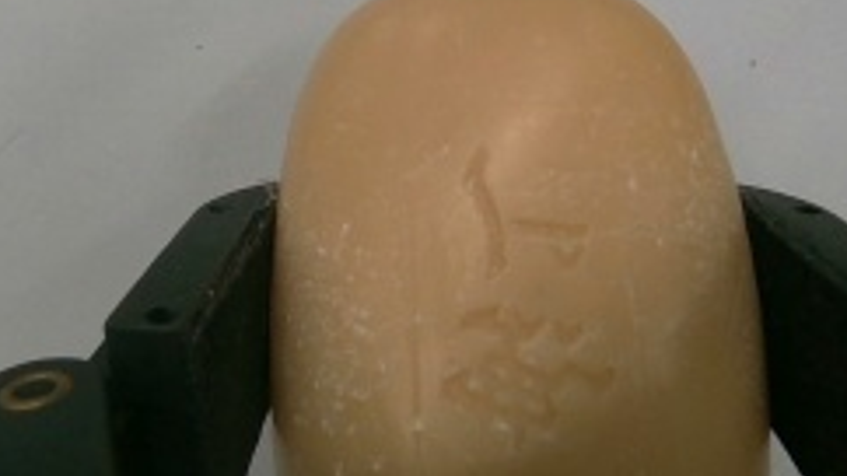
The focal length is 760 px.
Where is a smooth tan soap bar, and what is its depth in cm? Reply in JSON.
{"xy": [523, 418], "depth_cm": 7.1}
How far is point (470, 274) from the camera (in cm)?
7.5
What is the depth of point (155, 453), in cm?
6.9
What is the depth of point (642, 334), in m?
0.075
